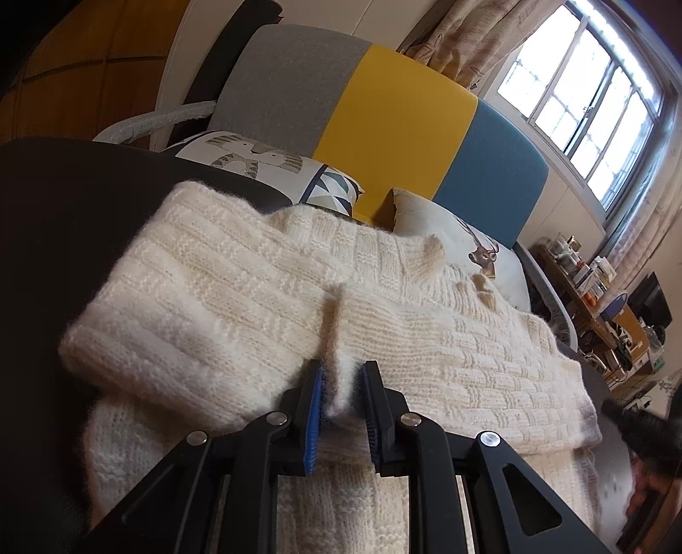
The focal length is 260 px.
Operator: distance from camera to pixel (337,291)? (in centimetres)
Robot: 15.2 centimetres
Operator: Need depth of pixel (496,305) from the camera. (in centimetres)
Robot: 25.1 centimetres
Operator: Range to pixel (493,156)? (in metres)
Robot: 0.638 metres
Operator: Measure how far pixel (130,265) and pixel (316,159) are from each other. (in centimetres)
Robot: 70.3 centimetres
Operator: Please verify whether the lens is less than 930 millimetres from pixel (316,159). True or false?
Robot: true
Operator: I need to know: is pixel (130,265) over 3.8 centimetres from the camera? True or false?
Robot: true
